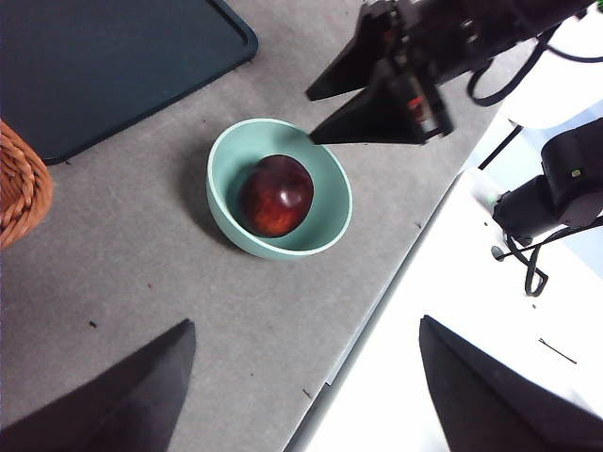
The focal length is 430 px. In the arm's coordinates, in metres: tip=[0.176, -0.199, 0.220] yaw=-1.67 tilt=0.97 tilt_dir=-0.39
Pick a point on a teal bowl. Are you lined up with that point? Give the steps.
Teal bowl: pixel (252, 140)
Where the gripper would land if lowered straight down: (191, 422)
Offset right in the picture ≈ 0.011 m
Offset up in the picture ≈ 0.209 m
Picture right, in the arm's axes = (cos(yaw), sin(yaw)) = (cos(-1.67), sin(-1.67)) = (-0.099, -0.995)
Picture up, in the arm's axes = (-sin(yaw), cos(yaw)) = (0.995, -0.099)
Move = offset right × picture right + offset up × picture up = 0.011 × (-0.099, -0.995) + 0.209 × (0.995, -0.099) = (0.207, -0.032) m
Goal = tip + move = (0.176, -0.199) + (0.207, -0.032) = (0.383, -0.231) m
Distance to move = √(0.207² + (-0.032)²) = 0.209 m
Lined up (within 0.02 m)? 0.209 ≥ 0.02, so no
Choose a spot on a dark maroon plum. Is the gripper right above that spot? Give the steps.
Dark maroon plum: pixel (277, 192)
Where the gripper would land if lowered straight down: (191, 422)
Offset right in the picture ≈ 0.033 m
Offset up in the picture ≈ 0.156 m
Picture right, in the arm's axes = (cos(yaw), sin(yaw)) = (cos(-1.67), sin(-1.67)) = (-0.099, -0.995)
Picture up, in the arm's axes = (-sin(yaw), cos(yaw)) = (0.995, -0.099)
Move = offset right × picture right + offset up × picture up = 0.033 × (-0.099, -0.995) + 0.156 × (0.995, -0.099) = (0.152, -0.048) m
Goal = tip + move = (0.176, -0.199) + (0.152, -0.048) = (0.328, -0.247) m
Distance to move = √(0.152² + (-0.048)²) = 0.159 m
Lined up (within 0.02 m)? 0.159 ≥ 0.02, so no
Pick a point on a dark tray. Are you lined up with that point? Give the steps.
Dark tray: pixel (90, 66)
Where the gripper would land if lowered straight down: (191, 422)
Offset right in the picture ≈ -0.124 m
Offset up in the picture ≈ 0.262 m
Picture right, in the arm's axes = (cos(yaw), sin(yaw)) = (cos(-1.67), sin(-1.67)) = (-0.099, -0.995)
Picture up, in the arm's axes = (-sin(yaw), cos(yaw)) = (0.995, -0.099)
Move = offset right × picture right + offset up × picture up = -0.124 × (-0.099, -0.995) + 0.262 × (0.995, -0.099) = (0.273, 0.097) m
Goal = tip + move = (0.176, -0.199) + (0.273, 0.097) = (0.449, -0.102) m
Distance to move = √(0.273² + 0.097²) = 0.290 m
Lined up (within 0.02 m)? 0.290 ≥ 0.02, so no
